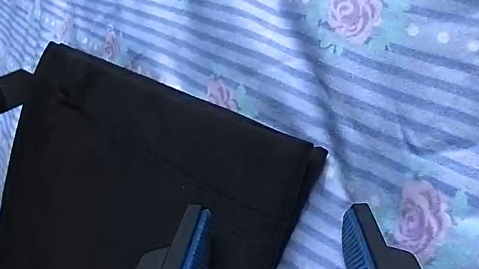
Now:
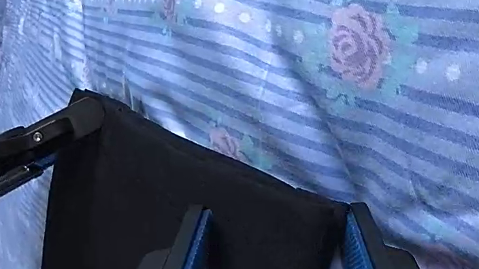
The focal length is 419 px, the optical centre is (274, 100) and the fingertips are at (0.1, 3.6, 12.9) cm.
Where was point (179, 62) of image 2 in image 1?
[189, 22]
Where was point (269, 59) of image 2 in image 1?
[276, 22]
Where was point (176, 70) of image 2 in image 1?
[185, 29]
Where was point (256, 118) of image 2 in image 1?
[255, 69]
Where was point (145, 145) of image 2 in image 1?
[137, 100]
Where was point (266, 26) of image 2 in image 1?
out of view
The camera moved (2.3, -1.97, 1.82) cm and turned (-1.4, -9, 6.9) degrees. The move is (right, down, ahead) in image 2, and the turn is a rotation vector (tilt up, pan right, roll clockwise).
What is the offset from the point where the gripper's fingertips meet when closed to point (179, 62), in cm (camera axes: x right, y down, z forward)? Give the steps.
Match in image 1: (189, 22)
Lens distortion: small
With the camera's turn undone = (189, 22) rotated by (1.4, 9, -6.9) degrees = (246, 20)
Shift in x = 246 - 179 = 67 px
Pixels from centre = 246 - 274 = -28 px
Depth = (focal length * move right - pixels from centre * move ahead) / shift = (419 * 2.3 - (-28) * 1.82) / 67 = (963.7 - (-50.96)) / 67 = 1014.66 / 67 = 15.1 cm
Right of the camera: about -3.6 cm
Down from the camera: about -1.4 cm
Offset = (right, down, depth) - fingertips = (-3.6, -1.4, 15.1) - (0.1, 3.6, 12.9) = (-3.7, -5.0, 2.2) cm
Would closing now pinch that exact spot? no
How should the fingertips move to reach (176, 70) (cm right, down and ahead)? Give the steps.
Match in image 1: (185, 29)
Lens distortion: small
With the camera's turn undone = (185, 29) rotated by (1.4, 9, -6.9) degrees = (243, 27)
Shift in x = 243 - 176 = 67 px
Pixels from centre = 243 - 274 = -31 px
Depth = (focal length * move right - pixels from centre * move ahead) / shift = (419 * 2.3 - (-31) * 1.82) / 67 = (963.7 - (-56.42)) / 67 = 1020.12 / 67 = 15.2 cm
Right of the camera = (x - centre x) * depth / focal length = (176 - 274) * 15.2 / 419 = -3.6 cm
Down from the camera = (y - centre y) * depth / focal length = (70 - 100) * 15.2 / 419 = -1.1 cm
Offset = (right, down, depth) - fingertips = (-3.6, -1.1, 15.2) - (0.1, 3.6, 12.9) = (-3.7, -4.7, 2.3) cm
Would closing now pinch that exact spot? no
